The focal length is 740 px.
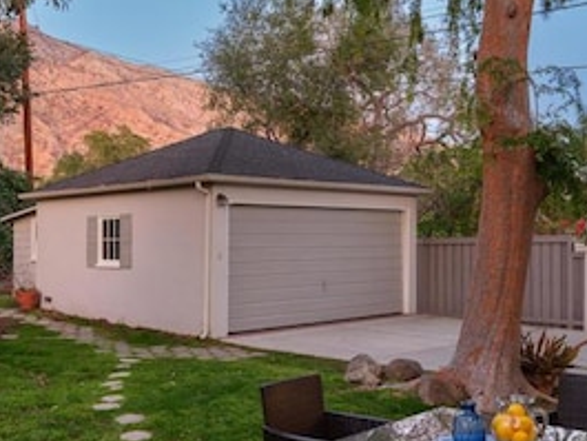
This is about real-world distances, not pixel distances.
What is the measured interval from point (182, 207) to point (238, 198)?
2.81 feet

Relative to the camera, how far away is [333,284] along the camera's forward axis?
1285 cm

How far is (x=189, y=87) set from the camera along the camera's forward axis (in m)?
67.3

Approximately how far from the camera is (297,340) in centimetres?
1068

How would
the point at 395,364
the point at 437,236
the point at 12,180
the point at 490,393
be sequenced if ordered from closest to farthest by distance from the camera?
the point at 490,393, the point at 395,364, the point at 437,236, the point at 12,180

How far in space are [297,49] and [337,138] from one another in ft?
8.67

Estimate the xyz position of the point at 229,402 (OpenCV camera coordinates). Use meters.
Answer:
(-0.57, 1.61, 6.35)

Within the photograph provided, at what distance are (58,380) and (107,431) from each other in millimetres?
2203

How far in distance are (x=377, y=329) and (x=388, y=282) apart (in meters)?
2.03

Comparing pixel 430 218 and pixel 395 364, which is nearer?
pixel 395 364

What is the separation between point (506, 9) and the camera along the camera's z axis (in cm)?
668

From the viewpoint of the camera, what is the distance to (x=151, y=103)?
198 ft

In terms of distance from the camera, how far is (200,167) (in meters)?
11.2

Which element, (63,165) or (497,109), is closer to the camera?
(497,109)

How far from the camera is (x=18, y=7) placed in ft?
31.0

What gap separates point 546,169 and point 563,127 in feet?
1.24

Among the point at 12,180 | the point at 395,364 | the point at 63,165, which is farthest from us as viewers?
the point at 63,165

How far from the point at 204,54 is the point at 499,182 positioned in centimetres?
1642

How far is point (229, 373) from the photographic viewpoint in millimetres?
7732

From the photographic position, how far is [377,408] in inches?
249

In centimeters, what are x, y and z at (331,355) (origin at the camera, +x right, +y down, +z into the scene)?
(46, 173, 933)

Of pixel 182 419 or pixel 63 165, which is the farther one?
pixel 63 165

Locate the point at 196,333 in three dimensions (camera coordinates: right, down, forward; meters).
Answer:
(-1.47, 1.70, 10.85)
